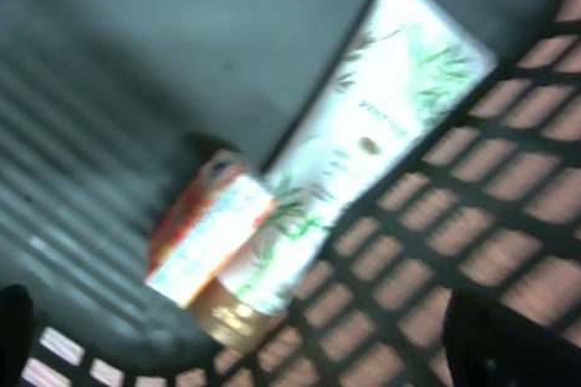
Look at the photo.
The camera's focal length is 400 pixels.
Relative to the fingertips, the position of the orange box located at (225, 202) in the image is higher.
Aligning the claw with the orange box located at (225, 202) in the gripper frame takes 0.002 meters to the left and 0.025 meters down.
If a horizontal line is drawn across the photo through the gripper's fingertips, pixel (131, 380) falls below it.
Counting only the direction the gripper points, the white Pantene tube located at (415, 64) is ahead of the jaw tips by 0.143 meters.
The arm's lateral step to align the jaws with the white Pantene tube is 0.098 meters to the right.
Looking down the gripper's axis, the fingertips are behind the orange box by 0.090 meters.
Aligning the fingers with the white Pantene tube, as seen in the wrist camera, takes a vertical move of 0.028 meters up.
